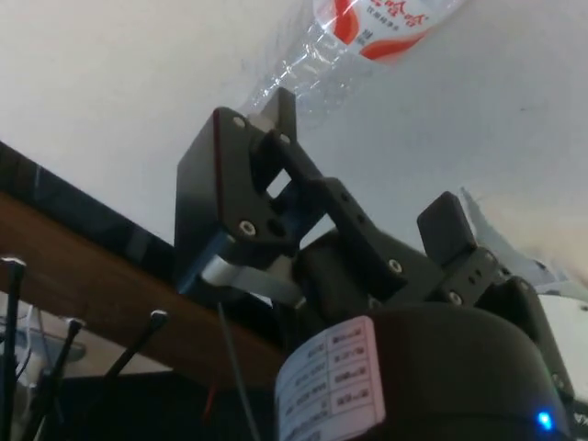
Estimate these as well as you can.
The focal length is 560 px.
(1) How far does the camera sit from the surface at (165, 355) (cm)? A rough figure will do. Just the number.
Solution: 124
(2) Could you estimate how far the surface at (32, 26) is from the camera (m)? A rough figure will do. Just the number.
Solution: 0.43
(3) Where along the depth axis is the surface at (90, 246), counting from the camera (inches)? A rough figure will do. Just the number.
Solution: 33
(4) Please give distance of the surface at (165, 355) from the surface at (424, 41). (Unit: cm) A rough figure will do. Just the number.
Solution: 103
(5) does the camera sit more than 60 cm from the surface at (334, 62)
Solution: nope
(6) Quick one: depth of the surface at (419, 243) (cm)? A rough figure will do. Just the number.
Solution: 58
